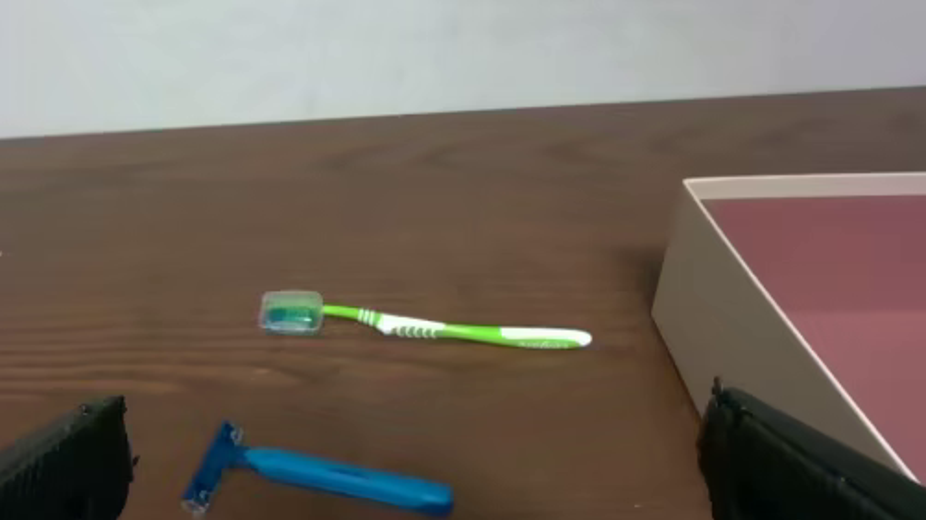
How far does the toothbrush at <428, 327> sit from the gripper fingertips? 252 mm.
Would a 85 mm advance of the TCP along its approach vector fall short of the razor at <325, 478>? Yes.
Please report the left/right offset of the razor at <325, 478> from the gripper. Left 33 mm.
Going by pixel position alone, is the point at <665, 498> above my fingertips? No.
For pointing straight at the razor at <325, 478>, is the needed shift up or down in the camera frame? Down.
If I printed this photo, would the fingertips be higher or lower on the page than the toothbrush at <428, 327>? Lower.
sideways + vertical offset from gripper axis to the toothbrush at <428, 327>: Right 15 mm, down 139 mm.
